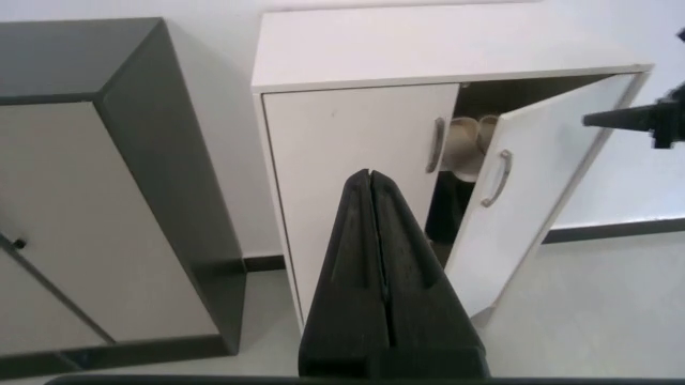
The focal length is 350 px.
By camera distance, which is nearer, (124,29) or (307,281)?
(124,29)

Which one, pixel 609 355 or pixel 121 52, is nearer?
pixel 121 52

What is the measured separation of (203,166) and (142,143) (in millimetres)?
252

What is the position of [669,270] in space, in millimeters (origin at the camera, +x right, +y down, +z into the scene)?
(1004, 227, 1048)

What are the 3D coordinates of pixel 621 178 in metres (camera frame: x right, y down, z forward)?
(0.793, -0.051, 0.972)

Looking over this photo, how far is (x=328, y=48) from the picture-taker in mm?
463

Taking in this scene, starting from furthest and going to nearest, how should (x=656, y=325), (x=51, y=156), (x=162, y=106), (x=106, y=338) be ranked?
(x=656, y=325)
(x=106, y=338)
(x=162, y=106)
(x=51, y=156)

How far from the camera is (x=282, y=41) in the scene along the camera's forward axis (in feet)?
1.583

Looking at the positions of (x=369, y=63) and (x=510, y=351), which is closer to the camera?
(x=369, y=63)

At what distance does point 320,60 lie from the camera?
436mm

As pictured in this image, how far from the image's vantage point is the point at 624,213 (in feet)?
3.574

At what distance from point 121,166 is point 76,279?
0.954 ft

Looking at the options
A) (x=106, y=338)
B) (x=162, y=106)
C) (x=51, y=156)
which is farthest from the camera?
(x=106, y=338)

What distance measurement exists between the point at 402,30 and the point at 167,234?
0.479 m

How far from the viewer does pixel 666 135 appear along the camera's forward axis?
380 mm

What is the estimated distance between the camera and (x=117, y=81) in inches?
16.48

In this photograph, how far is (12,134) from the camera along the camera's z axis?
1.307 ft

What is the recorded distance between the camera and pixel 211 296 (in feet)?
2.355

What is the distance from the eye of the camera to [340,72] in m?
0.415

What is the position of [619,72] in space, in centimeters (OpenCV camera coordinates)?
(35.5, -15.9, 43.8)

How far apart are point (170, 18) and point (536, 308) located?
3.609ft

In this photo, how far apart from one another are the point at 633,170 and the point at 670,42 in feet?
1.215

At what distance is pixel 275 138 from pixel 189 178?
290 mm
